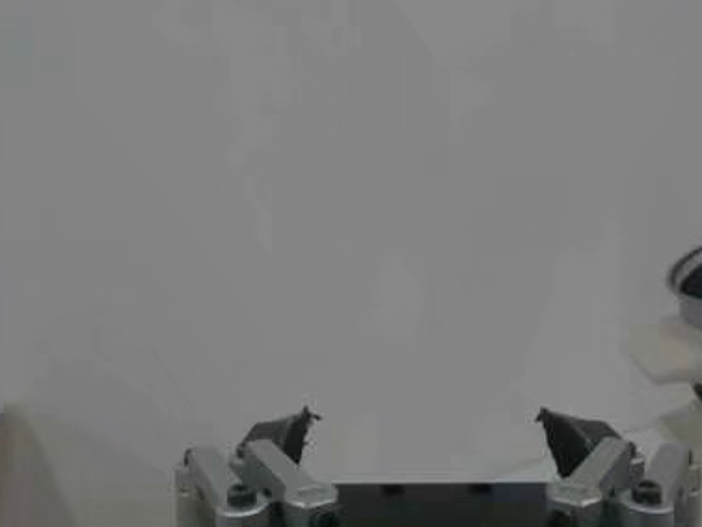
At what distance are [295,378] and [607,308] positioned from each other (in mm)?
353

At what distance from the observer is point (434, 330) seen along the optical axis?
2.184 ft

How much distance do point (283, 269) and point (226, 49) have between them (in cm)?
22.9

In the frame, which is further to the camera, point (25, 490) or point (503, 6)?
point (25, 490)

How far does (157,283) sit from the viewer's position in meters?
0.672

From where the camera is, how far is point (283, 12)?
621 millimetres

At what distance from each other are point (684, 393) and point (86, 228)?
0.680 meters

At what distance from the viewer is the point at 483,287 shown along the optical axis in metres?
0.655

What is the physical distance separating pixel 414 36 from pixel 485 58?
7.5 cm

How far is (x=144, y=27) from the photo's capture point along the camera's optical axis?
0.631m

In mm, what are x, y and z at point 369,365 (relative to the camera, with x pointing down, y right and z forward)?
(113, 21, 676)

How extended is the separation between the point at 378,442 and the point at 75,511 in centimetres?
36.5

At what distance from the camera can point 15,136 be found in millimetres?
654

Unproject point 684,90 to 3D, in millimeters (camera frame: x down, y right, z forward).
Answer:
(-177, 341, 605)

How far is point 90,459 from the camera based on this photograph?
0.711m

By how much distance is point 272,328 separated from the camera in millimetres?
674

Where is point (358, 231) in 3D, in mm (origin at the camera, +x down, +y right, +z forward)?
(-33, 9, 652)

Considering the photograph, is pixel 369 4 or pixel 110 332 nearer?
pixel 369 4

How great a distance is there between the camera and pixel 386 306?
0.664 metres

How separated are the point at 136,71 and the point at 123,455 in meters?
0.419
